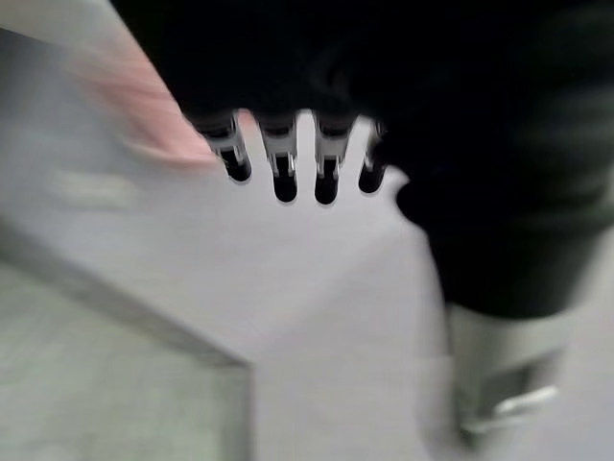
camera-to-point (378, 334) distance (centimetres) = 88.8
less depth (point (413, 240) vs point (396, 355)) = point (396, 355)
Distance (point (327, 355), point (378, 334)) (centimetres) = 17.7
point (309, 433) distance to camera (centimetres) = 80.4
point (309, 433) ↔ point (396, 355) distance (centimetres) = 31.2
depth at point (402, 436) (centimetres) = 67.3
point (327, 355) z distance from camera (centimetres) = 94.0
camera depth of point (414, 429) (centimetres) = 66.9
